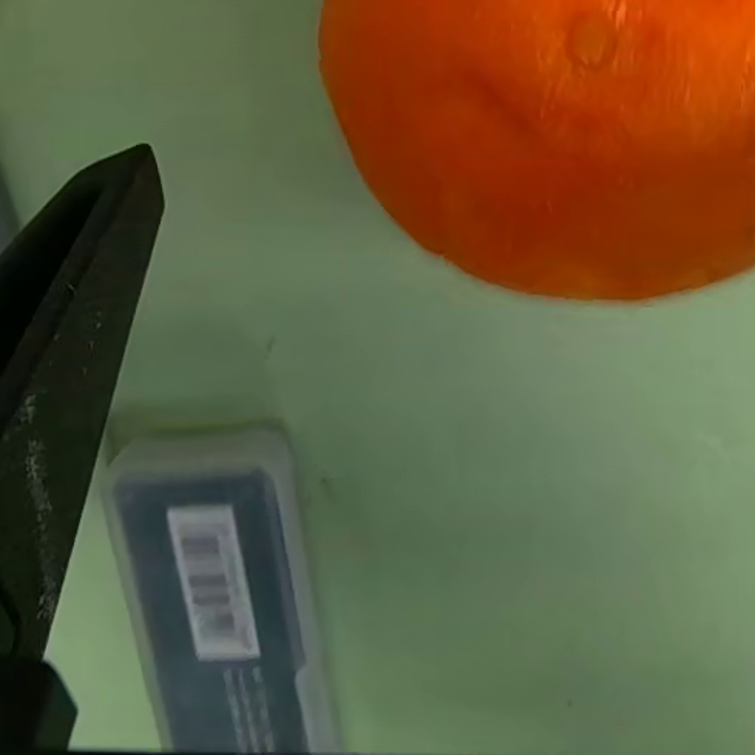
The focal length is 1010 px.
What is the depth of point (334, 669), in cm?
22.0
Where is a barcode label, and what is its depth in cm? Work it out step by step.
Location: (201, 524)
Edges: (198, 507), (229, 660)
Apparent size = sqrt((229 - 198)^2 + (660 - 507)^2) = 156 px
Real size: about 3.2 cm
Depth = focal length * real size / apparent size = 1010 * 3.2 / 156 = 20.7 cm
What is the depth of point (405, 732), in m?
0.22
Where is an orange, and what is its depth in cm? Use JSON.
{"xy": [612, 2], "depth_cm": 10.8}
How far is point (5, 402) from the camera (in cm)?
8.6
